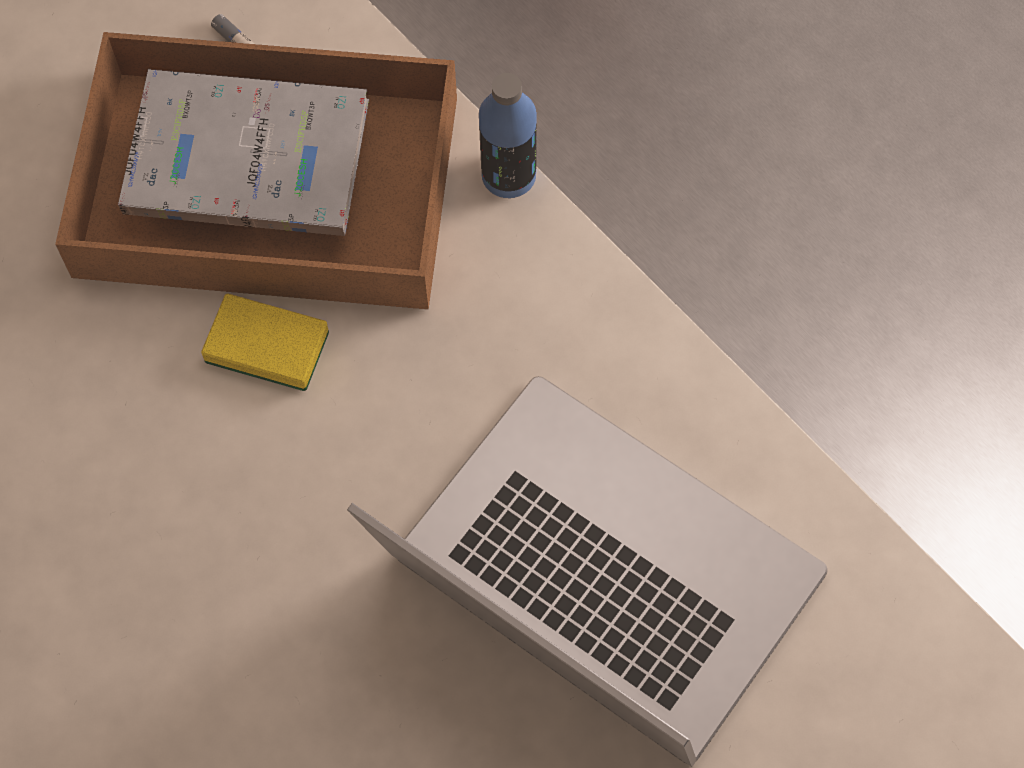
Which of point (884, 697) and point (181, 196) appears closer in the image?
point (884, 697)

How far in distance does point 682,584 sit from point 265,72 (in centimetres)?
72.5

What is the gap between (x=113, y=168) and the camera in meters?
2.08

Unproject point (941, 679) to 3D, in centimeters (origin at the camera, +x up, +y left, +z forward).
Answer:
(-28.3, -41.1, 184.0)

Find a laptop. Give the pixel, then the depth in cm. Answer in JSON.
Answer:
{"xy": [610, 567], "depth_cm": 187.6}

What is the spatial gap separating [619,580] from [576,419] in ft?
0.57

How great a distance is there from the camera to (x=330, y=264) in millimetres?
1946

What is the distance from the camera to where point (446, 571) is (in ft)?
5.42

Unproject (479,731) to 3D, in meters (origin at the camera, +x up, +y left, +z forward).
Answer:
(-0.330, 0.031, 1.824)

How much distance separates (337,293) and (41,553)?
398 mm

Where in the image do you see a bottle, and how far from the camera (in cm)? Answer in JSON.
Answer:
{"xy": [507, 138], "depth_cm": 195.0}

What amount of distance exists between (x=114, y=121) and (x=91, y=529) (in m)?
0.47

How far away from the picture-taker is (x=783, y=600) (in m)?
1.86

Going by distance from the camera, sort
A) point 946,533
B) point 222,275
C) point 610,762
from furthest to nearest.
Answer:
point 946,533 → point 222,275 → point 610,762

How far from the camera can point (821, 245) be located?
310.7 cm

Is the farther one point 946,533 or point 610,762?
point 946,533

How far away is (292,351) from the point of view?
1963 mm

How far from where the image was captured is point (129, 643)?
1.86 metres

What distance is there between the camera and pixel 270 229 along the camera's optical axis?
2.04 meters
